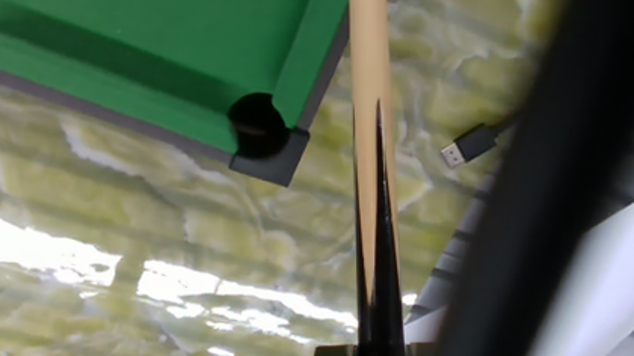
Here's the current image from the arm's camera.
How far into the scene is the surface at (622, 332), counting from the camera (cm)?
approx. 63.1 centimetres
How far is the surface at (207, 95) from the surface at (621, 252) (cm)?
approx. 36.9 centimetres
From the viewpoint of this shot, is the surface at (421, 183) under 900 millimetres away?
yes
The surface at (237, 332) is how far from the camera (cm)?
approx. 63.8 centimetres
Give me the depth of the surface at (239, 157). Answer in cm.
approx. 47.8 centimetres
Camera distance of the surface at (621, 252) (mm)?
approx. 567 millimetres
